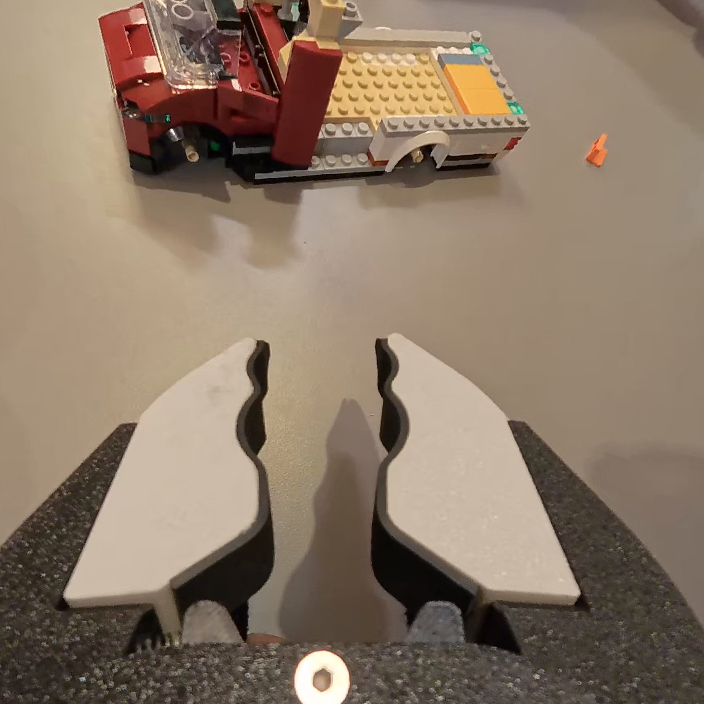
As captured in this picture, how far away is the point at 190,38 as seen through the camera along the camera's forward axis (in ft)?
0.530

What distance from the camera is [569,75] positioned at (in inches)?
12.34

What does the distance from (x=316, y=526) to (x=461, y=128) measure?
184mm

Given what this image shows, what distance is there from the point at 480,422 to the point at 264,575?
52 mm

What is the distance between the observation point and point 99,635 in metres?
0.053

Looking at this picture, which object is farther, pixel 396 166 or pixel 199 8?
pixel 396 166

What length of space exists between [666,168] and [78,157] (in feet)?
1.093

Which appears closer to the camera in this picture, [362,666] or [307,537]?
[362,666]

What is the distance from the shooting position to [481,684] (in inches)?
1.91

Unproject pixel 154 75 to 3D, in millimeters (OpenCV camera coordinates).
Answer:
(-69, -94, 156)

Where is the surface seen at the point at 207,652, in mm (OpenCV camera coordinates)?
(-17, 35, 49)

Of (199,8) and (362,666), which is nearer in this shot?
(362,666)

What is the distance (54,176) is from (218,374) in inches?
5.06

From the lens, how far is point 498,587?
0.063 meters

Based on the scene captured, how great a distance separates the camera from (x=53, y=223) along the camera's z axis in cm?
16.3

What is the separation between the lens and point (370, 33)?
22.3 centimetres

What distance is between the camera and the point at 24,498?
0.125m
